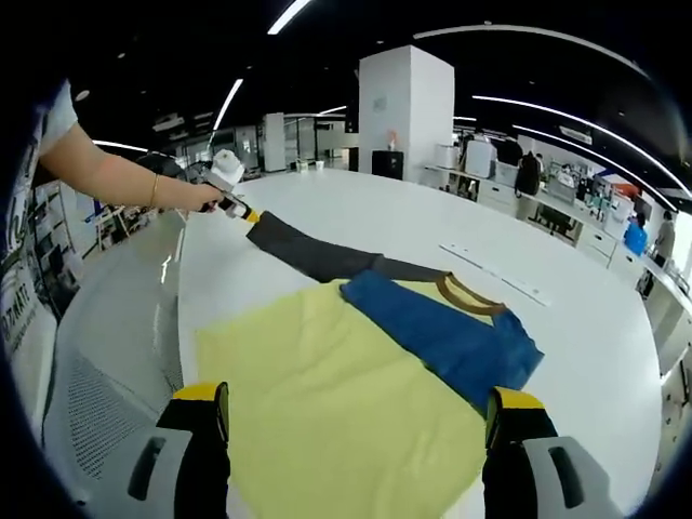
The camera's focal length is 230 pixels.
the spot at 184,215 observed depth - 33.1 inches
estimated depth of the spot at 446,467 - 5.8 inches
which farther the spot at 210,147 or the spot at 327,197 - The spot at 210,147
